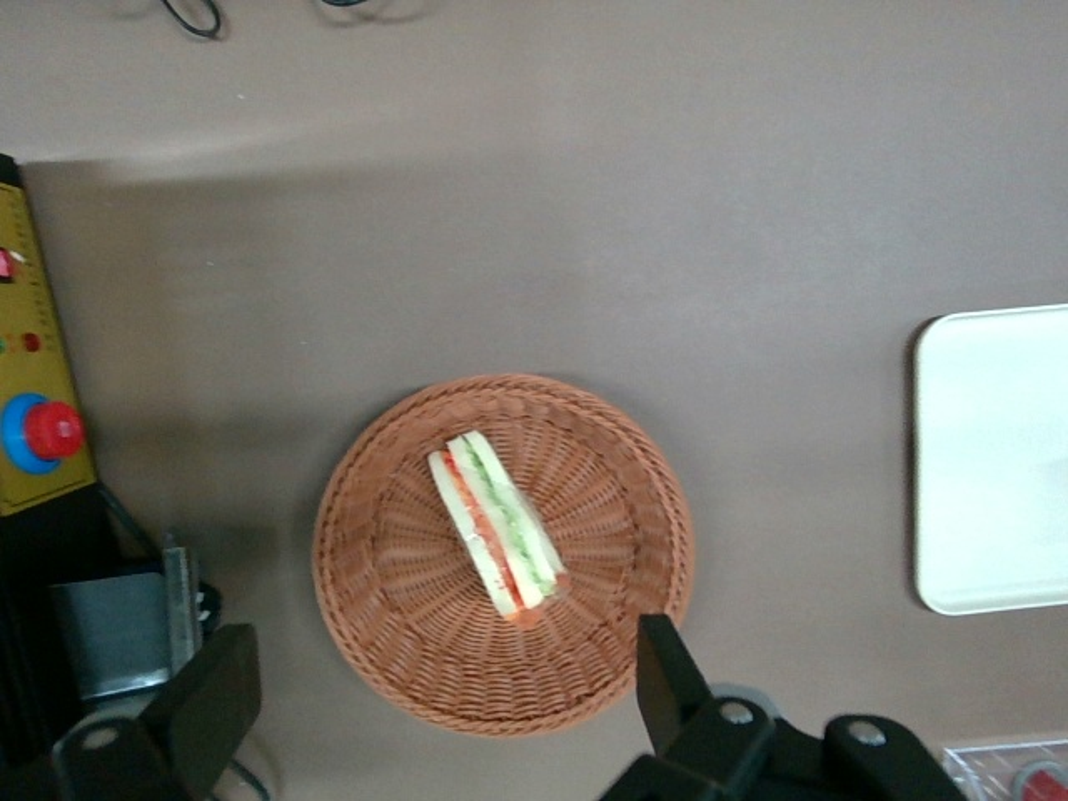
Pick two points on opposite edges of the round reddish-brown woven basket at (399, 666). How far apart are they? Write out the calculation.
Real size ≈ 29.2 cm
Edge pixels: (391, 700), (612, 405)
Size in pixels = √((612 - 391)² + (700 - 405)²) = 369 px
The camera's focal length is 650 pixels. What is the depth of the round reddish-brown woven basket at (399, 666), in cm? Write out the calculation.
Distance from the camera = focal length × real size / size in pixels = 650 × 29.2 / 369 = 51.4 cm
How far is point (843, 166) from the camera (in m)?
0.518
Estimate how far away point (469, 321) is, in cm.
52.4
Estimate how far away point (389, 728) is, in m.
0.571
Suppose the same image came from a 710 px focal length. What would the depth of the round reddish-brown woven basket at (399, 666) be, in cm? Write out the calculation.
Distance from the camera = focal length × real size / size in pixels = 710 × 29.2 / 369 = 56.2 cm
